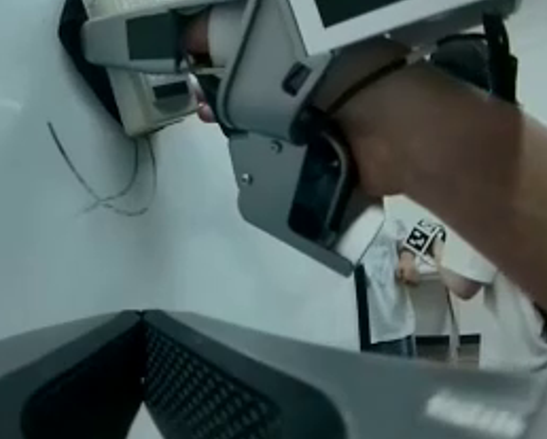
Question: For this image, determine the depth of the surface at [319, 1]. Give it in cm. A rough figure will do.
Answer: It's 10 centimetres away.

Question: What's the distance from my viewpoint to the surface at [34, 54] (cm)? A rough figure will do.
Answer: About 12 centimetres from the camera.

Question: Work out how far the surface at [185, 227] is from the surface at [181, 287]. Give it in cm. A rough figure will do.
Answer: Just about 4 centimetres.

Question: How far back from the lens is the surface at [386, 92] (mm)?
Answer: Estimated at 135 millimetres.

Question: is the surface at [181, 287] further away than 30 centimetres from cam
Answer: no

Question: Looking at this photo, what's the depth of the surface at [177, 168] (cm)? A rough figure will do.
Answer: It's 22 centimetres away.

